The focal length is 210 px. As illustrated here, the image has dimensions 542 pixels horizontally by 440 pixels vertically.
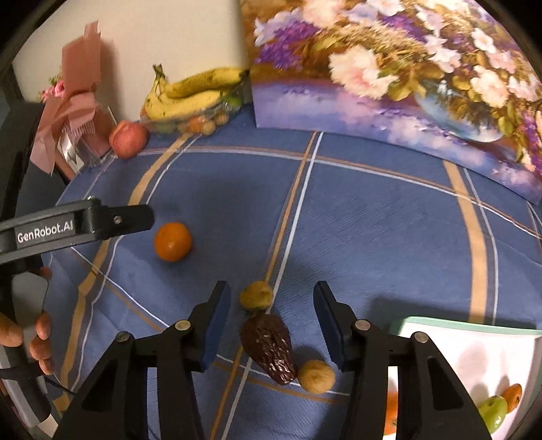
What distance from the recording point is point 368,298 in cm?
14.6

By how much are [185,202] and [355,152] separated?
0.217m

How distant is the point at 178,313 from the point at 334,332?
0.144 metres

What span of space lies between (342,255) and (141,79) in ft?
1.799

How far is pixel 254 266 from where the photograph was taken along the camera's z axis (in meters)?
0.176

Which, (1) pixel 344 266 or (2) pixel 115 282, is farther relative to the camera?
(2) pixel 115 282

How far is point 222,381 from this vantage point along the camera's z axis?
0.425 ft

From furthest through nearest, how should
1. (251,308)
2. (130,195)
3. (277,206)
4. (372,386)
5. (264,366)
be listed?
(130,195) > (277,206) > (251,308) > (264,366) > (372,386)

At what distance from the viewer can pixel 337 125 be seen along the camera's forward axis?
24.9 centimetres

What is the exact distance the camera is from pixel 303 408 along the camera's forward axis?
0.111m

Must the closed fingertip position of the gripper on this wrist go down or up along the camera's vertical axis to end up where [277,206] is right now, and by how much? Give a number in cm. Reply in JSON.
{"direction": "up", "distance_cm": 6.2}

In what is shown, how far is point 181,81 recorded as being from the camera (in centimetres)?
27.0

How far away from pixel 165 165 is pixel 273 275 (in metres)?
0.244

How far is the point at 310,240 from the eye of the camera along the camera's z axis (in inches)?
7.08

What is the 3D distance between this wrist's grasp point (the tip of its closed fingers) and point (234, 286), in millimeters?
52

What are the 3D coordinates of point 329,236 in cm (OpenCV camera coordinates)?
(5.3, 0.3, 17.8)

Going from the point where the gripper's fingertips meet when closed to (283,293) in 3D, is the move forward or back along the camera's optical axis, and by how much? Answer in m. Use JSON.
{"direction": "forward", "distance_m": 0.032}

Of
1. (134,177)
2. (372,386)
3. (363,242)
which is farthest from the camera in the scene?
(134,177)

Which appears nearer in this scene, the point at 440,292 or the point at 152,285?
the point at 440,292

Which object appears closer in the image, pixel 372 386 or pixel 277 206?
pixel 372 386

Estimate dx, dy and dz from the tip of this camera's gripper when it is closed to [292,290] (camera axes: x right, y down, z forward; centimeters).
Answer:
(1.7, 1.0, 3.1)

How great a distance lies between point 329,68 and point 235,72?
0.136 m

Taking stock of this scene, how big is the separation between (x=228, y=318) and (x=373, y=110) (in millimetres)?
291

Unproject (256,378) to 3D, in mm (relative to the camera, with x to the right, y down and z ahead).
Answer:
(-10, 111, 128)

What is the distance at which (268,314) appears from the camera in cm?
13.5

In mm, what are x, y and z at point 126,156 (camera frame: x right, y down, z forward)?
(-279, -148, 314)

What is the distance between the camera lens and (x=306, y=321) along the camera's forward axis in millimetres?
147
